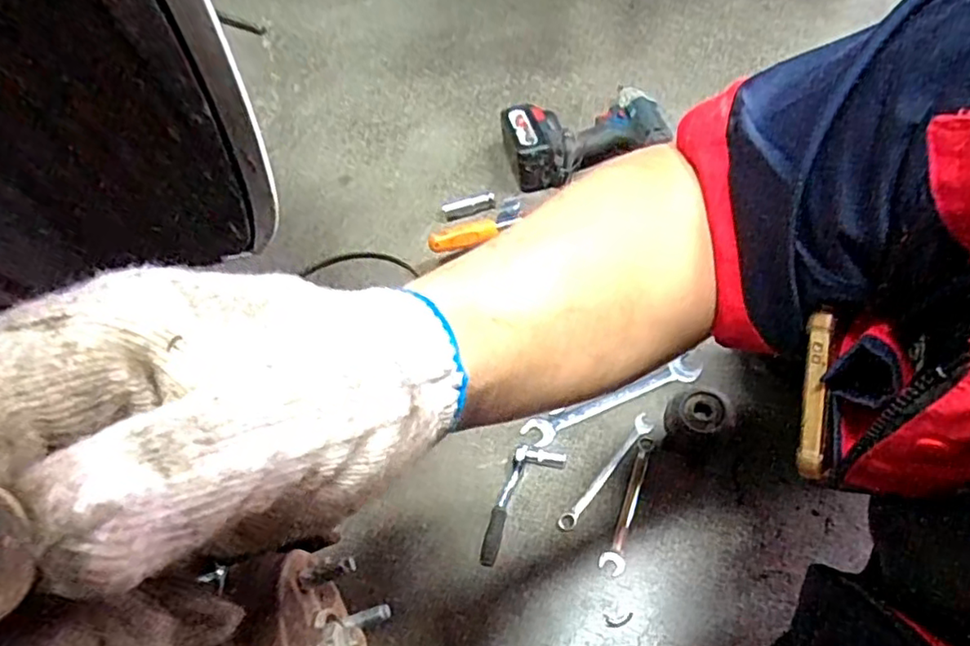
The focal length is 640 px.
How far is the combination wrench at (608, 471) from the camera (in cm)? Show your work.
Edges: (649, 419), (563, 531)
Actual span parallel to the image plane ≈ 17.6 cm
Apparent span = √((649 − 563)² + (531 − 419)²) = 141 px
Depth = focal length × actual span ÷ apparent span = 640 × 17.6 ÷ 141 = 79.9 cm
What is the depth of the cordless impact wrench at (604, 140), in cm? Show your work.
Edges: (506, 153), (665, 119)
Actual span parallel to the image plane ≈ 25.5 cm
Apparent span = √((665 − 506)² + (153 − 119)²) = 163 px
Depth = focal length × actual span ÷ apparent span = 640 × 25.5 ÷ 163 = 100.1 cm
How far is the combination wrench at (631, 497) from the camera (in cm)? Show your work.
Edges: (653, 438), (608, 574)
Actual span parallel to the image plane ≈ 17.5 cm
Apparent span = √((653 − 608)² + (574 − 438)²) = 143 px
Depth = focal length × actual span ÷ apparent span = 640 × 17.5 ÷ 143 = 78.3 cm
